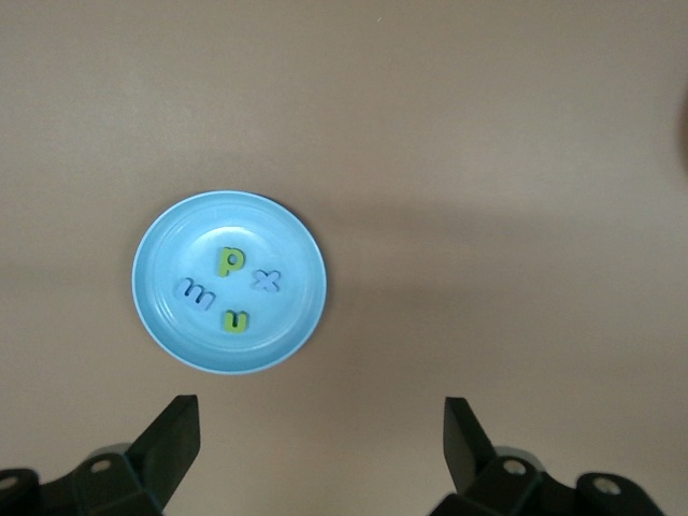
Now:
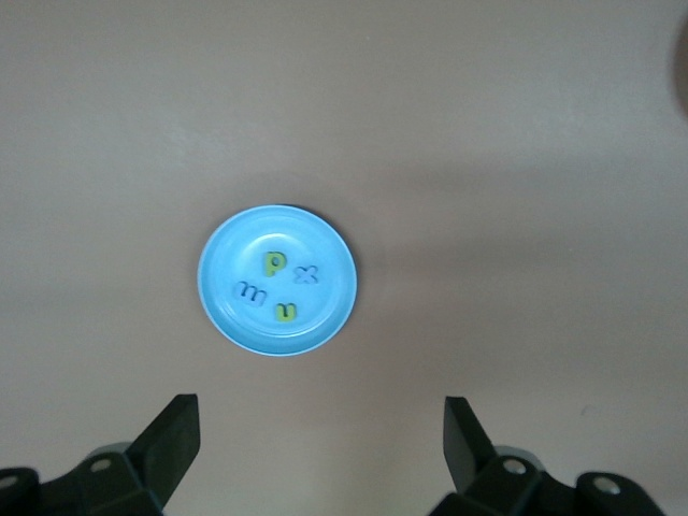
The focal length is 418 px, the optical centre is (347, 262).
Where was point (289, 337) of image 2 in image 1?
[236, 351]
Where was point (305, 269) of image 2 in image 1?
[267, 273]
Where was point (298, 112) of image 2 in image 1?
[285, 88]
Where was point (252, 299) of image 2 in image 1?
[196, 301]
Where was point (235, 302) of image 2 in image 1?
[176, 302]
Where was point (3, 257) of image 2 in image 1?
out of view
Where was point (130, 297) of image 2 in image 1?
[40, 279]
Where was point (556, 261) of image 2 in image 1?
[542, 301]
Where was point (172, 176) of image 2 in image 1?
[118, 138]
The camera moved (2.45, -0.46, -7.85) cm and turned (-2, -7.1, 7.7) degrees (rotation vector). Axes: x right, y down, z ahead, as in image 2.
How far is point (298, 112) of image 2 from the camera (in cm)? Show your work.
Match in image 1: (285, 88)
Lens distortion: small
Without the rotation = (285, 88) rotated by (2, 7.1, -7.7) degrees = (313, 80)
Disparity in y = 80 − 112 = -32 px
Pixels from centre = 80 − 262 = -182 px
Depth = (focal length × move down − pixels from centre × move ahead) / disparity = (418 × (-0.46) − (-182) × (-7.85)) / (-32) = (-192.28 − 1428.7) / (-32) = -1620.98 / (-32) = 50.7 cm
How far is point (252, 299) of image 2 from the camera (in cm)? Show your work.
Match in image 1: (196, 301)
Lens distortion: small
Without the rotation = (196, 301) rotated by (2, 7.1, -7.7) degrees = (258, 301)
Disparity in x = 258 − 252 = 6 px, too small to triangulate
Depth by eye ≈ 55.0 cm
